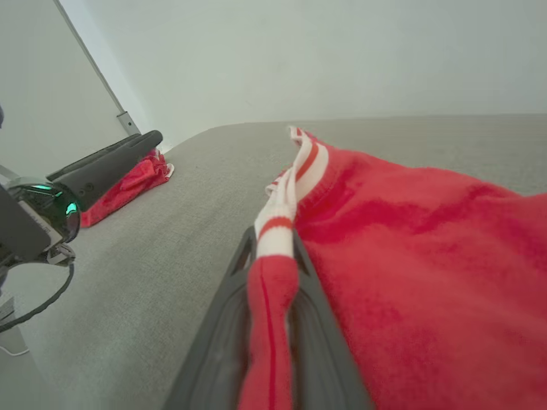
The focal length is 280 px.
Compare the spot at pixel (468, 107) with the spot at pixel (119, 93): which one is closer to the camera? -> spot at pixel (468, 107)
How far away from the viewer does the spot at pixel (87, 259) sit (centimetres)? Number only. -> 31.4
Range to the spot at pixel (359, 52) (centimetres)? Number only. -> 51.3
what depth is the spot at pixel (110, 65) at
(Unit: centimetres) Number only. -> 98.0
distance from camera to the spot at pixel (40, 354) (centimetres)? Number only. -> 22.9
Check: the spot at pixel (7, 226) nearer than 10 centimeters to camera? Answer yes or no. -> no
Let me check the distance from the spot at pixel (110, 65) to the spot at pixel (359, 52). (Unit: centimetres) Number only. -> 89.4
